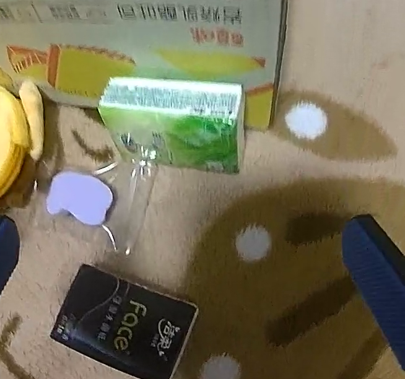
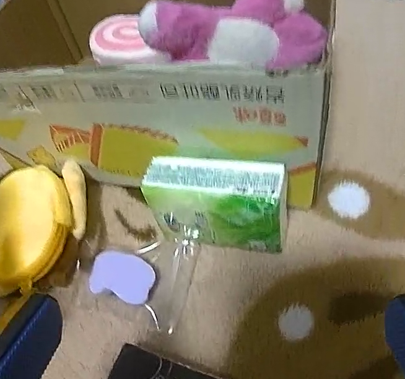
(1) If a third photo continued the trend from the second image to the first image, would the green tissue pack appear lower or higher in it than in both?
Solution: higher
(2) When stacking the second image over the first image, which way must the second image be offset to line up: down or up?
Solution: up
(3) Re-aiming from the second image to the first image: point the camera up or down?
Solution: down
